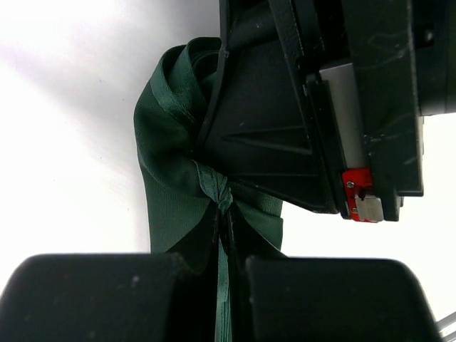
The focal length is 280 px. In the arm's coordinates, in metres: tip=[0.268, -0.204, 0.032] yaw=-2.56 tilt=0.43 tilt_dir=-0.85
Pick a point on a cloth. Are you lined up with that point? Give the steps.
Cloth: at (181, 185)
Spot straight below the gripper: (224, 187)
Offset right in the image ≈ -0.020 m
Offset up in the image ≈ 0.015 m
Image right, in the arm's axes = (cos(yaw), sin(yaw)) = (cos(-2.56), sin(-2.56)) = (-0.836, -0.549)
Image up, in the arm's axes = (-sin(yaw), cos(yaw)) = (0.549, -0.836)
Move = offset right × image right + offset up × image up = -0.020 × (-0.836, -0.549) + 0.015 × (0.549, -0.836) = (0.025, -0.002) m
New position = tip + move = (0.268, -0.204) + (0.025, -0.002) = (0.293, -0.206) m
Distance to move = √(0.025² + (-0.002)²) = 0.025 m
Lined up (within 0.02 m)? 0.025 ≥ 0.02, so no
